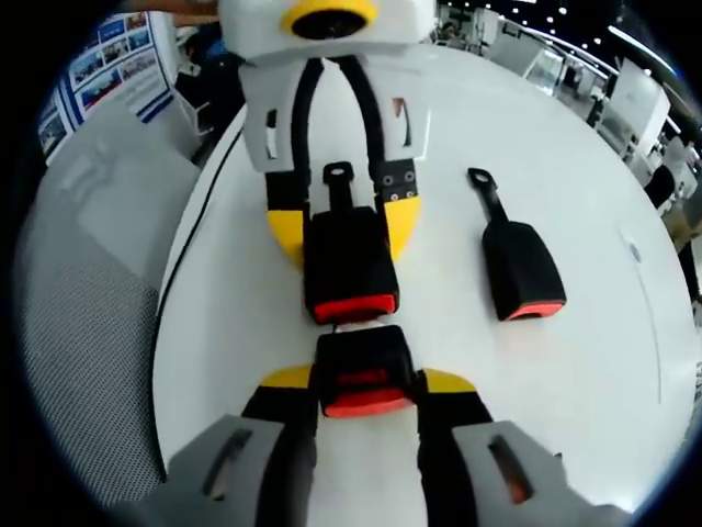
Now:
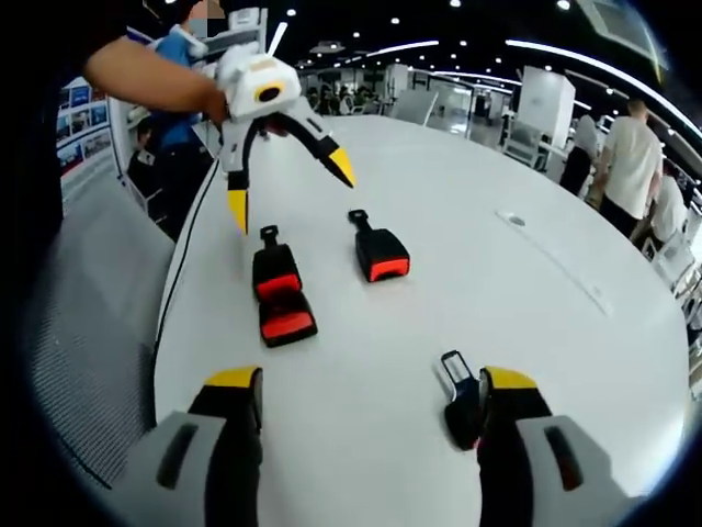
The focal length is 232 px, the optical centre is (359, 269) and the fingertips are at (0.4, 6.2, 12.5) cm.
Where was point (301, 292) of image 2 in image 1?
[397, 331]
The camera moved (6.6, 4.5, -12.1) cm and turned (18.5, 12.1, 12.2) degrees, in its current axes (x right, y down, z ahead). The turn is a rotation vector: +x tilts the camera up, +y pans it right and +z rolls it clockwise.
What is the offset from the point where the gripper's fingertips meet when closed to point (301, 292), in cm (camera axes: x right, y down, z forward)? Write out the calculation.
In image 1: (397, 331)
Lens distortion: small
Corrected for the turn = (397, 331) rotated by (-18.5, -12.1, -12.2) degrees = (372, 414)
Disparity in y = 414 - 292 = 122 px
Pixels from centre = 414 - 269 = 145 px
Depth = (focal length * move down - pixels from centre * move ahead) / disparity = (232 * 4.5 - 145 * (-12.1)) / 122 = (1044 - (-1754.5)) / 122 = 2798.5 / 122 = 22.9 cm
Right of the camera ≈ -6.0 cm
Down from the camera ≈ 2.4 cm
Offset = (right, down, depth) - fingertips = (-6.0, 2.4, 22.9) - (0.4, 6.2, 12.5) = (-6.4, -3.8, 10.4) cm
Between the fingers? no
